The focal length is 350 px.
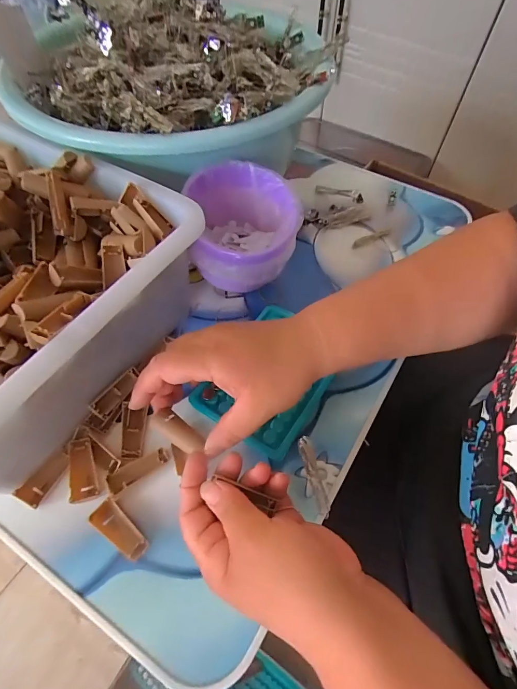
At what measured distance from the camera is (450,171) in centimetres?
112.2

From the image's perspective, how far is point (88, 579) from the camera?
256 millimetres

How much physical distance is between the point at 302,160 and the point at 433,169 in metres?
0.776

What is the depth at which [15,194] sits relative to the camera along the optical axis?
34.7cm

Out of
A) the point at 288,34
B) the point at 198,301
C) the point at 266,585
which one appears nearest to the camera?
the point at 266,585

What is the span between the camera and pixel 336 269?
0.426m

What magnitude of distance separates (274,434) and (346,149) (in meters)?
1.191

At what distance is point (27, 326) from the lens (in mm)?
247

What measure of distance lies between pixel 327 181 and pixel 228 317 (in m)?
0.261

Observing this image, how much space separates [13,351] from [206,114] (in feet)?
0.955

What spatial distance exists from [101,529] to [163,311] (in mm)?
209

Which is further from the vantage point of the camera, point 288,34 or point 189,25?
point 288,34

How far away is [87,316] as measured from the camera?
9.67 inches

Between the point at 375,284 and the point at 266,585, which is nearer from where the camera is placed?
the point at 266,585

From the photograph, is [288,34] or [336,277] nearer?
[336,277]

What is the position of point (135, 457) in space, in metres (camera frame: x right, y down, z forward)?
(-0.104, 0.096, 0.300)

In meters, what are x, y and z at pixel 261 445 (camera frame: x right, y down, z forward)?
(0.003, 0.085, 0.291)

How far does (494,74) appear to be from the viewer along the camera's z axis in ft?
2.861

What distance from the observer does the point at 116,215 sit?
0.320 m

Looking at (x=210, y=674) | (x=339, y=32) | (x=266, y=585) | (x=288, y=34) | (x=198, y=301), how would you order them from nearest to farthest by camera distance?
(x=266, y=585), (x=210, y=674), (x=198, y=301), (x=288, y=34), (x=339, y=32)

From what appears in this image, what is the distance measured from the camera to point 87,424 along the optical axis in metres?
0.309

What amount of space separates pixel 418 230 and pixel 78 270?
15.56 inches

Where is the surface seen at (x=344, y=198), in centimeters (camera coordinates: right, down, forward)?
(11.8, -19.8, 48.8)
